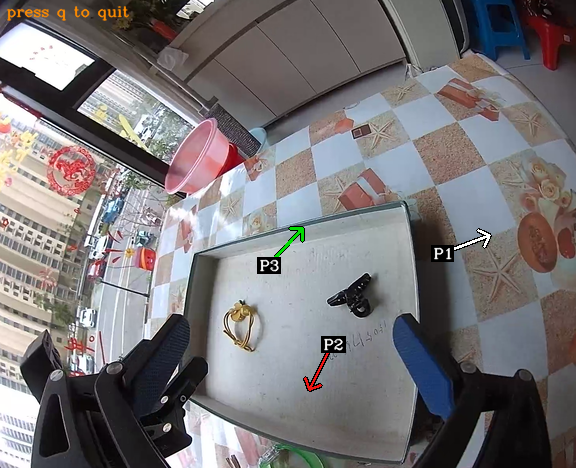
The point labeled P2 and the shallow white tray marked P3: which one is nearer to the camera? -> The nearer to the camera, of the point labeled P2 and the shallow white tray marked P3, is the point labeled P2.
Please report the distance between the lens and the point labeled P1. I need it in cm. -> From the lens, the point labeled P1 is about 15.3 cm away.
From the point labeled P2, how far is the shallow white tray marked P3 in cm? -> The direct distance between the point labeled P2 and the shallow white tray marked P3 works out to 16.2 cm.
